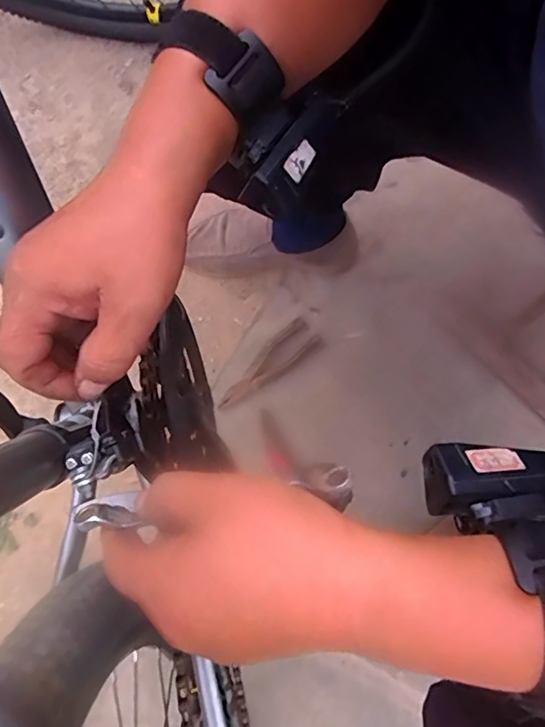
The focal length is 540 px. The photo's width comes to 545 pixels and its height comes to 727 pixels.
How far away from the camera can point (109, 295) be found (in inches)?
10.08

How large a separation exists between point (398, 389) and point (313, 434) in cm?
13.3

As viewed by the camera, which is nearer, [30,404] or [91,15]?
[30,404]

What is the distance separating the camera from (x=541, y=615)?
0.192 meters

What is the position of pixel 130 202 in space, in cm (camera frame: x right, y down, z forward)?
(-6.7, -7.6, 25.7)

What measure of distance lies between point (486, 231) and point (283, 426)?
39.0cm

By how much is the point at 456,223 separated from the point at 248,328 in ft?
1.077

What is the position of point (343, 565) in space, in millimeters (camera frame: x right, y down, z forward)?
(27, 77, 209)

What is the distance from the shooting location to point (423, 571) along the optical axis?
202 millimetres

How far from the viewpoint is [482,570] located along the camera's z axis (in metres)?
0.203

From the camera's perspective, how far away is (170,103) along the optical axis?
0.266m

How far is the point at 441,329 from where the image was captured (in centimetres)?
75.0

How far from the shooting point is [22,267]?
0.843 feet

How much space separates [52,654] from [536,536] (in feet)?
0.713

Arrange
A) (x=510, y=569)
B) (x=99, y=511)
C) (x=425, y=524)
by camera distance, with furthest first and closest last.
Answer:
(x=425, y=524)
(x=99, y=511)
(x=510, y=569)

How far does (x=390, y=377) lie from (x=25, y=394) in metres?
0.494

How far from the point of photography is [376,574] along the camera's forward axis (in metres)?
0.205

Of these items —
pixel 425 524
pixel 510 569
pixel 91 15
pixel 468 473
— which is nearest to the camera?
pixel 510 569

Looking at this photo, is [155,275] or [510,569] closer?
[510,569]

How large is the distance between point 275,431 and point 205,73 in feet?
1.664

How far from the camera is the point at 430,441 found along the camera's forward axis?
2.432ft

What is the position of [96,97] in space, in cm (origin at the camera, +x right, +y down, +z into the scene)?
(-27.1, -40.9, 83.8)

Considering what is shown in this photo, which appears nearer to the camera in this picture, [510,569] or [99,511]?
[510,569]
